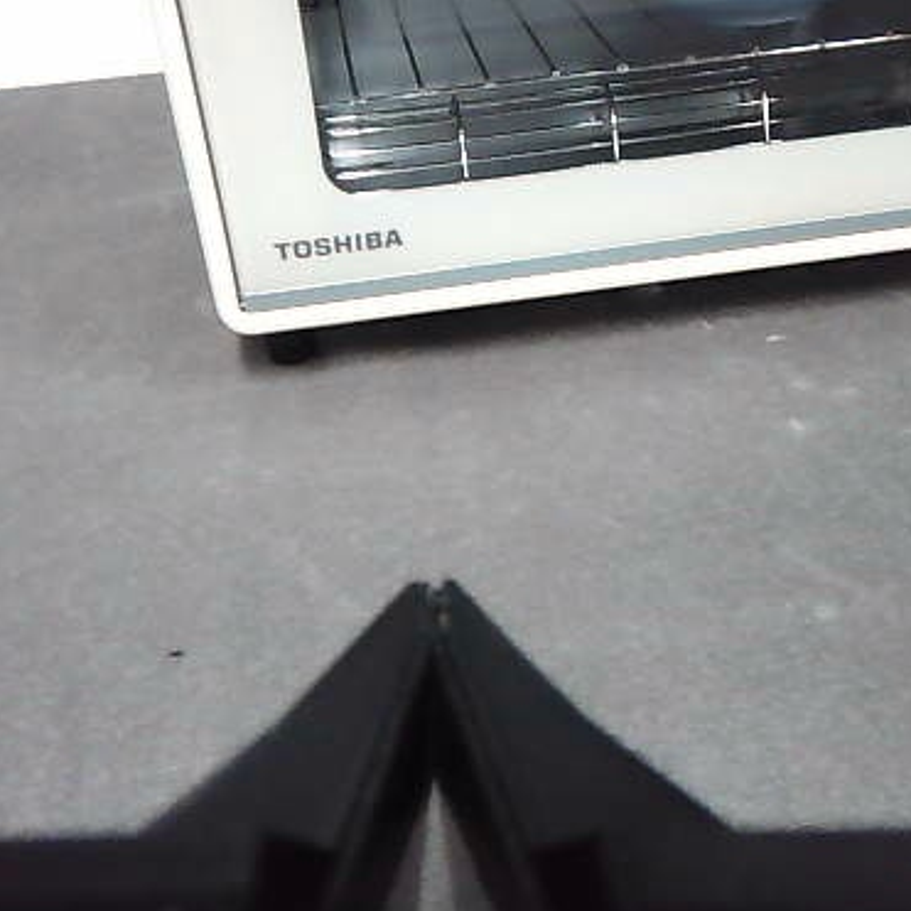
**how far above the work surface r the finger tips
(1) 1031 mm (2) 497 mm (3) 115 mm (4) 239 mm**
(3)

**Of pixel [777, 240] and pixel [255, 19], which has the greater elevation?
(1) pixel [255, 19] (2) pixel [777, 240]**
(1)

